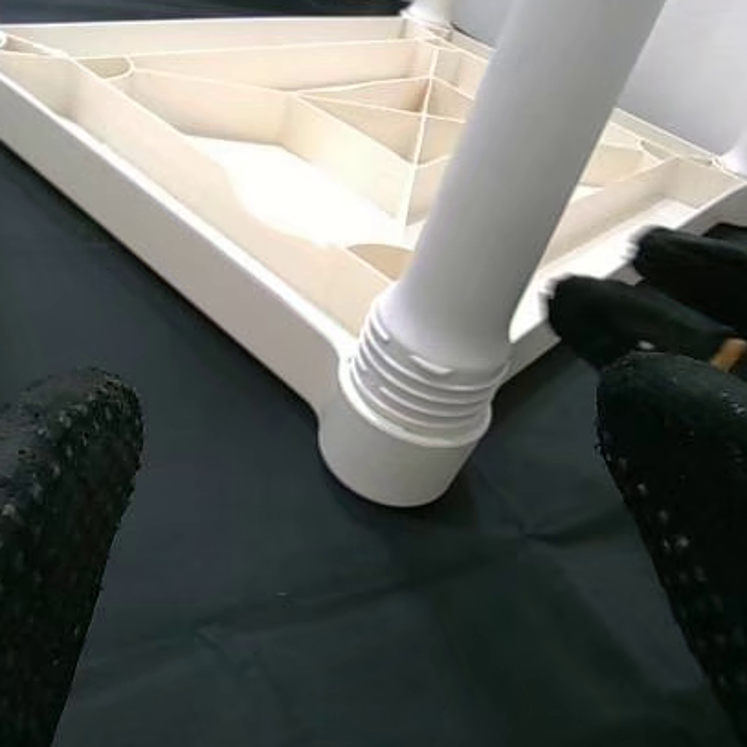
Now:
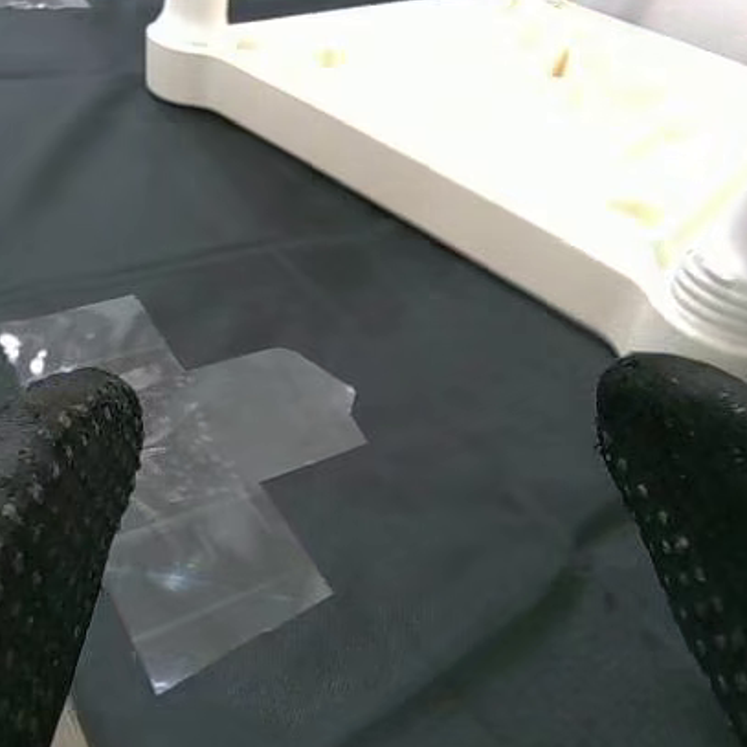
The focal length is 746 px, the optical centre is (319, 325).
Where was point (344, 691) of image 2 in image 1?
out of view
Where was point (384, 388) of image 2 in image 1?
out of view
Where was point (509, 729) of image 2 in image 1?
out of view
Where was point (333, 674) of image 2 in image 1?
out of view
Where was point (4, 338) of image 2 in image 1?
out of view
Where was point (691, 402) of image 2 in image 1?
on the gripper
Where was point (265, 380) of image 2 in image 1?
out of view
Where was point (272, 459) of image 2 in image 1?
out of view
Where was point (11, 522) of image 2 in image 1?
on the gripper
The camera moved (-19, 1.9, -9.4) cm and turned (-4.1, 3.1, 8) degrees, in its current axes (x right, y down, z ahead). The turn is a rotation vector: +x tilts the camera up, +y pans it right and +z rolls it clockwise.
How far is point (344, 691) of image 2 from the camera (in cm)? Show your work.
In image 1: out of view, so can't triangulate
Estimated depth: about 17.9 cm
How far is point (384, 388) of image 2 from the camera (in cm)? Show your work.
In image 1: out of view, so can't triangulate
Estimated depth: about 27.0 cm
